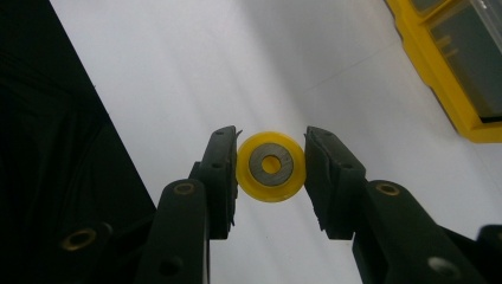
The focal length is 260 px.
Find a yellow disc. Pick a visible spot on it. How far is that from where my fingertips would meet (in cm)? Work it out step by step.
Where the fingertips would meet: pixel (270, 156), depth: about 11.2 cm
Yellow disc: pixel (276, 192), depth: about 8.8 cm
Forward = object depth - fingertip depth = 8.8 - 11.2 = -2.4 cm
Right of the fingertips: about 0.0 cm
Down from the fingertips: about 1.1 cm
Distance = sqrt(forward^2 + right^2 + down^2) = sqrt((-2.4)^2 + 0.0^2 + 1.1^2) = 2.6 cm
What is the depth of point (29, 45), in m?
0.357
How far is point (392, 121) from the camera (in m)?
0.290
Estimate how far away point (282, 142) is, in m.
0.088
